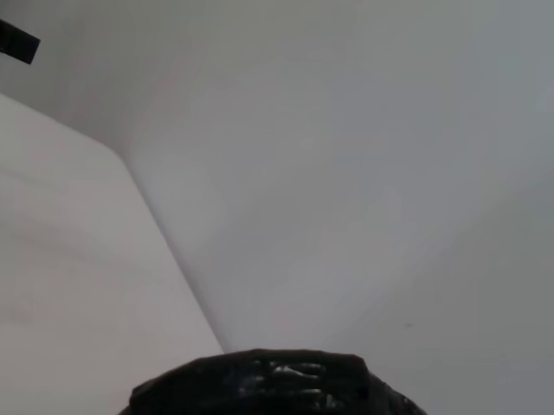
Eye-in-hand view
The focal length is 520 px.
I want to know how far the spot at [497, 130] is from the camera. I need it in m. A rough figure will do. 0.42
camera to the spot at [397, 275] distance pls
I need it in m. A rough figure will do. 0.44
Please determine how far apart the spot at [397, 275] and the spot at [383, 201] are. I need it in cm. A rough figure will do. 7
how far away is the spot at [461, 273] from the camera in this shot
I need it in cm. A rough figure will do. 41
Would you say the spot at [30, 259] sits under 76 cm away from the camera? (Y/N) Y
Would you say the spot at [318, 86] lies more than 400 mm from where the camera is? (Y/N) Y
